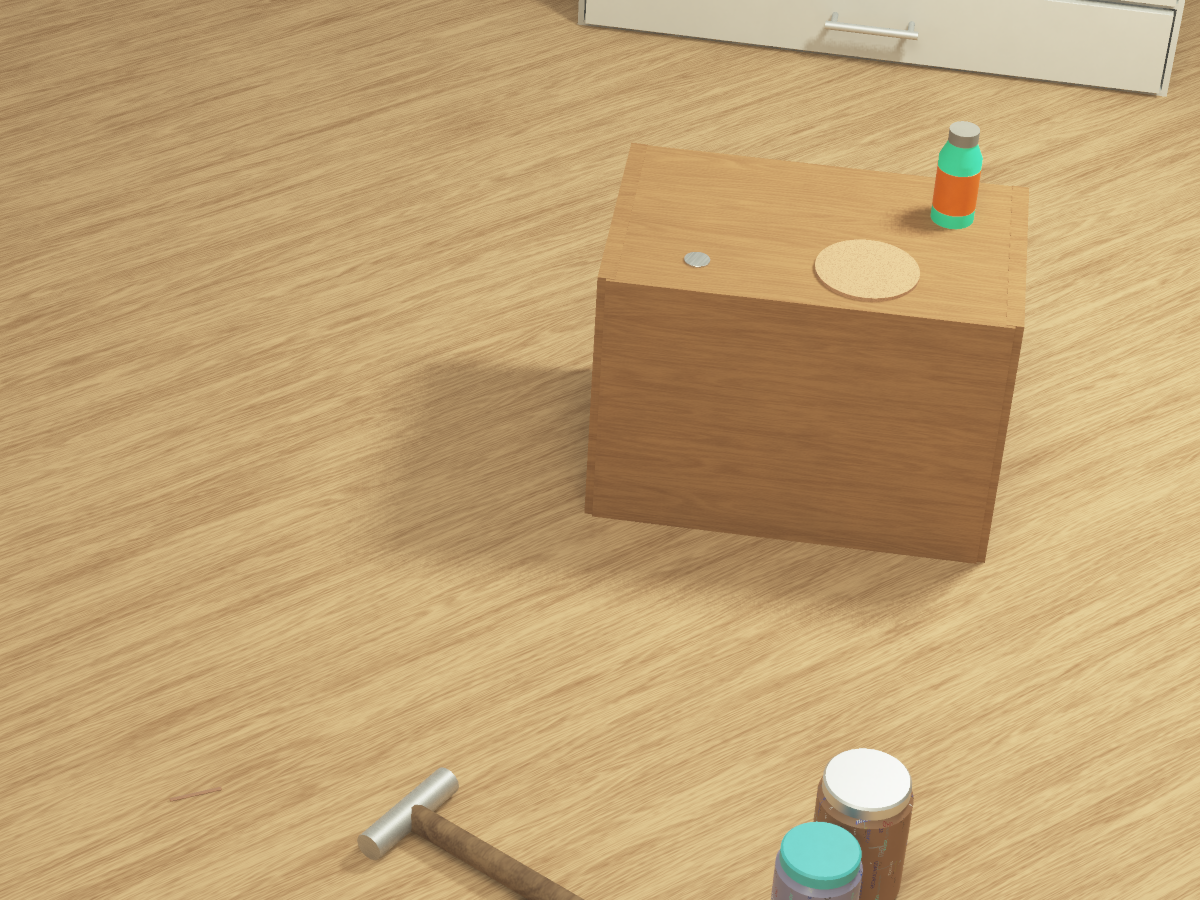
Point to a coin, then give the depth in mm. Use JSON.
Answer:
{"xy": [697, 259], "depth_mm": 2760}

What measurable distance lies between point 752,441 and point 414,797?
0.533m

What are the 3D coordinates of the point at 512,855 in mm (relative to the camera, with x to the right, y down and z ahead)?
(-78, 360, 2518)

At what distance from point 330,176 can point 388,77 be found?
0.807ft

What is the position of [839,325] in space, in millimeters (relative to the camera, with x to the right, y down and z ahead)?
(230, -120, 2721)

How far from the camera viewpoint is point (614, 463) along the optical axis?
2859 mm

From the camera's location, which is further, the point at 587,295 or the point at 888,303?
the point at 587,295

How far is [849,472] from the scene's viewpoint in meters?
2.825

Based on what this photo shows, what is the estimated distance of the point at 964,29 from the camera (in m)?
3.618

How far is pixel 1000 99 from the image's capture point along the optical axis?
3616 millimetres

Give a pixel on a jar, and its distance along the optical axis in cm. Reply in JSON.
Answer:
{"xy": [817, 864], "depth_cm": 235.8}

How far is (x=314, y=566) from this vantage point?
282.1cm

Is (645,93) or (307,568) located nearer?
(307,568)

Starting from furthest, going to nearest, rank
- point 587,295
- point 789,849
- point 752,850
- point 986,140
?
point 986,140 > point 587,295 > point 752,850 > point 789,849

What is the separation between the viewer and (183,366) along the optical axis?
3.077 metres

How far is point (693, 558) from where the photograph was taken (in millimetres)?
2858

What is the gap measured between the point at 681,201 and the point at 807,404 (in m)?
0.247

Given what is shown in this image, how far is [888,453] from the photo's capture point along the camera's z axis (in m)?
2.804

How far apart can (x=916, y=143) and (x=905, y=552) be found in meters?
0.810
